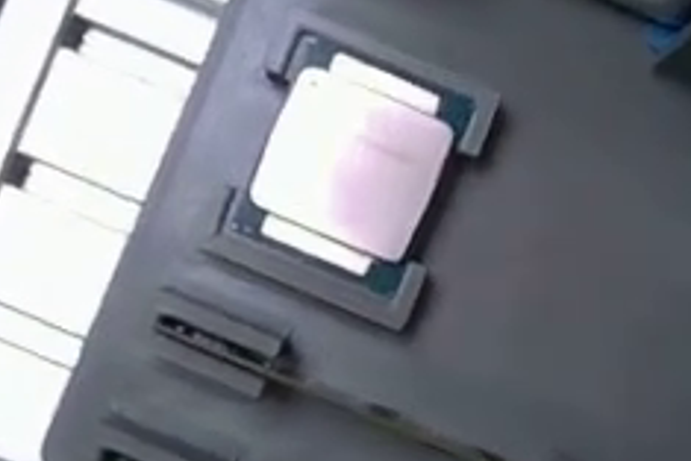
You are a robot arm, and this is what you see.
Is the square processor @ x=354, y=162 more than 0.089 m wide, edge to edge?
=> no
Estimate the camera's range to the square processor @ x=354, y=162. I need it in m. Round it. Digits only.
=> 0.29
